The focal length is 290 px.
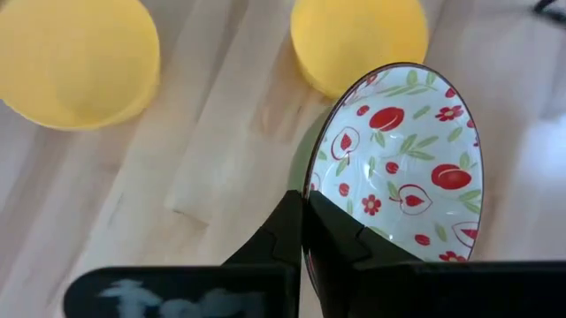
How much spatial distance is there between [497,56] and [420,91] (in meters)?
0.240

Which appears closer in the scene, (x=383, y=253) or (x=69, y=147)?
(x=383, y=253)

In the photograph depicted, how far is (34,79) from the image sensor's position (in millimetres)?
228

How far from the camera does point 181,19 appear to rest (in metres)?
0.265

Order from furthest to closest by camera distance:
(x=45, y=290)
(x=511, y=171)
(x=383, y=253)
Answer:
(x=511, y=171) > (x=45, y=290) > (x=383, y=253)

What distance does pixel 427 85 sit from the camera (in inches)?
5.53

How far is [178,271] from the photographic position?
34 millimetres

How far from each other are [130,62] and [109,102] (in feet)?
0.133

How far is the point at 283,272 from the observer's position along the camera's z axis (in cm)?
3.5

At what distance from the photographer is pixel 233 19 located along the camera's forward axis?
27.1 cm

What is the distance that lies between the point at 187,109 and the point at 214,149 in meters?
0.044

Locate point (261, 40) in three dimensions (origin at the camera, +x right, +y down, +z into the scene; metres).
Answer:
(-0.020, -0.114, 0.273)

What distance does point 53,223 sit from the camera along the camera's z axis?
24.1 centimetres

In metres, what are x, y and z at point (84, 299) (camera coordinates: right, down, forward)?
(-0.023, 0.016, 0.033)

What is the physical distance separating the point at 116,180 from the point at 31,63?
0.112 metres

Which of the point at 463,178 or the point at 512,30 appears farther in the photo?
the point at 512,30

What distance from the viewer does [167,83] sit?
26.0cm
